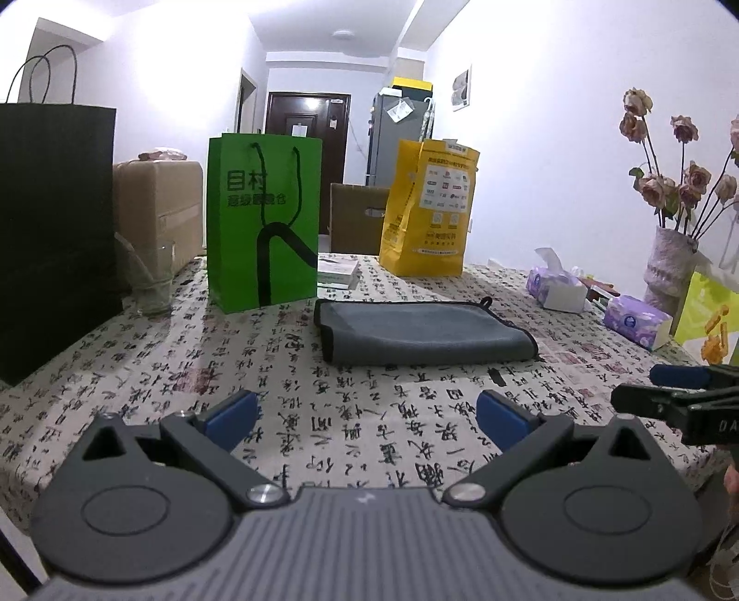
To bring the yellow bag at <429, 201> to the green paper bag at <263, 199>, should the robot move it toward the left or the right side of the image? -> Left.
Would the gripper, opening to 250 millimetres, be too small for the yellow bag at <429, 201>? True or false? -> False.
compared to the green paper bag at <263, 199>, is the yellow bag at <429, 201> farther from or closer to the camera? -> Farther.
